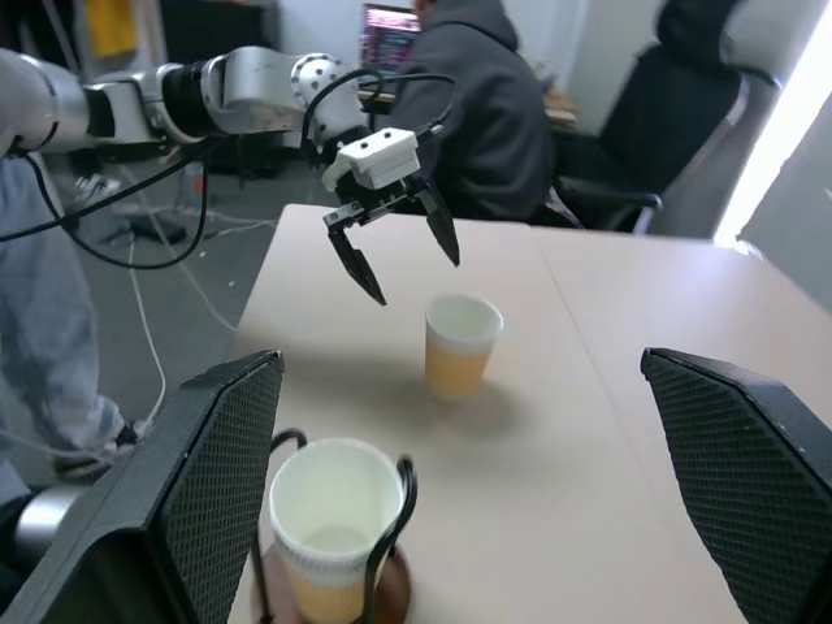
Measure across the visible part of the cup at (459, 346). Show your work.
True span: about 5.9 cm
Edges: (427, 346), (493, 348)
Span in the image = sqrt((493 - 427)^2 + (348 - 346)^2) = 66 px
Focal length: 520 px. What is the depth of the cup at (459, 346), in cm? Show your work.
Distance from the camera = focal length * true span / span in the image = 520 * 5.9 / 66 = 46.5 cm
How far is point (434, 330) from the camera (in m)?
0.451
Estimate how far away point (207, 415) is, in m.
0.072
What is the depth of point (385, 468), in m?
0.304
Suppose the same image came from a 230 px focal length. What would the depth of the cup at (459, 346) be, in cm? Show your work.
Distance from the camera = focal length * true span / span in the image = 230 * 5.9 / 66 = 20.6 cm
